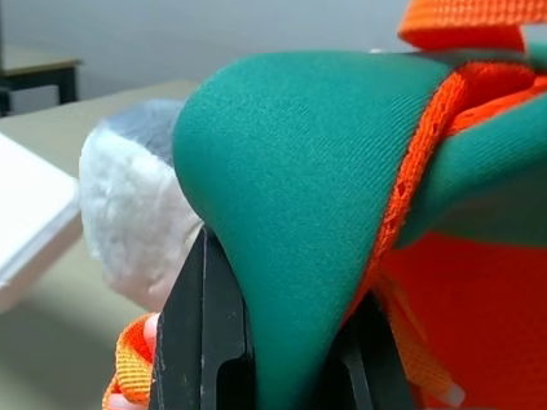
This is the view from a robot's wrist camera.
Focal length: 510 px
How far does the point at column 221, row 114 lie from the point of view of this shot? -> About 90 mm from the camera.
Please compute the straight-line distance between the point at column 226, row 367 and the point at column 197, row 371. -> It's about 5 mm.
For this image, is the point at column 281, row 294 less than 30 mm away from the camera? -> no
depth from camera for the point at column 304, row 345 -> 82 mm from the camera.
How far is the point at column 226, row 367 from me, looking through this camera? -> About 81 mm from the camera.
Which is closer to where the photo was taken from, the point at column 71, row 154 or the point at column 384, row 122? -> That's the point at column 384, row 122.
